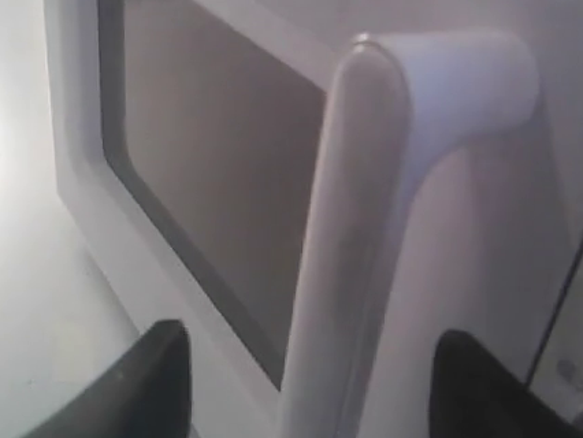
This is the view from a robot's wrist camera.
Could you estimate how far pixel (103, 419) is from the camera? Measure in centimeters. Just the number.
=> 8.4
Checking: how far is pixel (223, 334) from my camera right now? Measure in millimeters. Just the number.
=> 260
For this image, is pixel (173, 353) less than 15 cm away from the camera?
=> Yes.
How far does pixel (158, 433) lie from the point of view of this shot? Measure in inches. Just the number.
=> 3.9
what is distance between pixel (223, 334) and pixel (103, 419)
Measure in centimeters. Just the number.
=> 17.7
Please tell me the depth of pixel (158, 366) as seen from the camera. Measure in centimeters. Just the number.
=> 9.8
